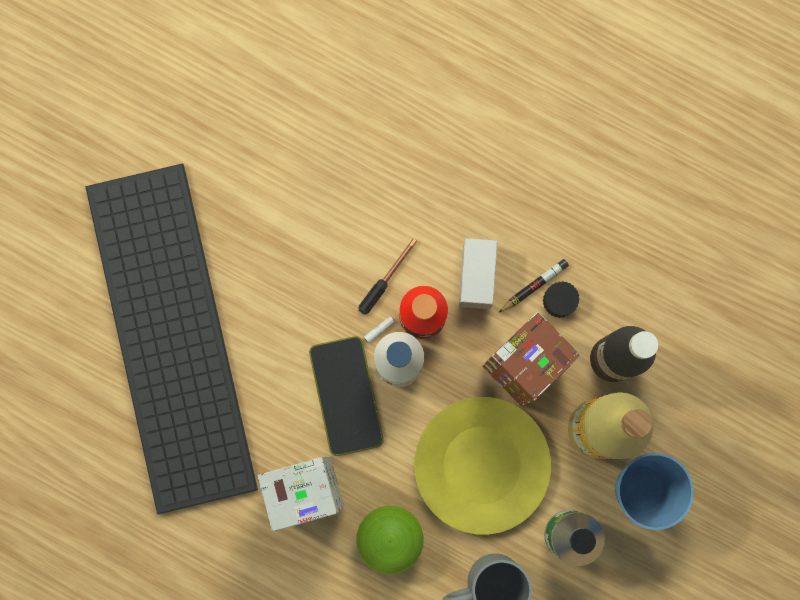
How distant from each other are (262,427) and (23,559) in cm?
34.4

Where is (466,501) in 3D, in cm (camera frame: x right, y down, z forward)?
(8.5, 25.6, 176.7)

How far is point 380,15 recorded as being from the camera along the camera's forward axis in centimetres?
184.3

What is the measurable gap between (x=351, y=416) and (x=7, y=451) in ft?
1.45

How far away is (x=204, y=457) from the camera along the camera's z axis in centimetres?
176.0

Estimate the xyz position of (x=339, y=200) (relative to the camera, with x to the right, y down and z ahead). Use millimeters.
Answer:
(-79, -130, 1815)

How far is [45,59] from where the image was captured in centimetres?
183.5

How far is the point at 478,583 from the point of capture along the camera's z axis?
175.6 cm

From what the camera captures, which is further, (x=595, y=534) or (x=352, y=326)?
(x=352, y=326)

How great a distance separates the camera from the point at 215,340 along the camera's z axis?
178.0 cm

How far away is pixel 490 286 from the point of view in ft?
5.72

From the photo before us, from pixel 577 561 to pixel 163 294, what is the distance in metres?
0.62

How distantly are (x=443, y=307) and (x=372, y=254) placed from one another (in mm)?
151

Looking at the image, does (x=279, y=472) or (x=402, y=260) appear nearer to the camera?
(x=279, y=472)

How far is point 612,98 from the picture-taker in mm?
1831

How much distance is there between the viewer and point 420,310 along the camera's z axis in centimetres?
167.6

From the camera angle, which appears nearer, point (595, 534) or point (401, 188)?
point (595, 534)

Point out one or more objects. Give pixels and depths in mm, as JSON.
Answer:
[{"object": "marker", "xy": [535, 284], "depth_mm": 1791}]
